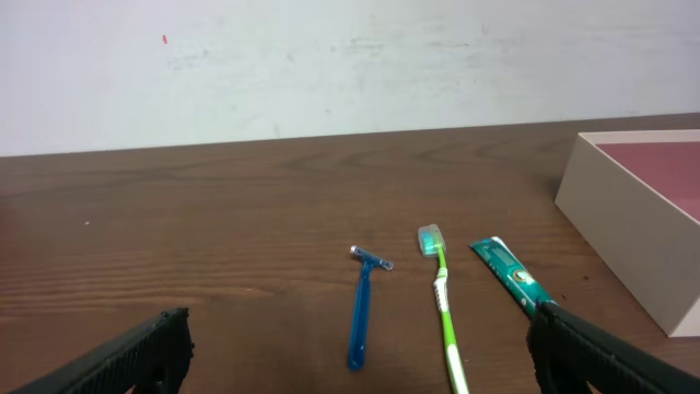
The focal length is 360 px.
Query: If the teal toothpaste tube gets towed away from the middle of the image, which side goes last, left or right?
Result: Left.
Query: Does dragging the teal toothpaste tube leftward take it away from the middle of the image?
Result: No.
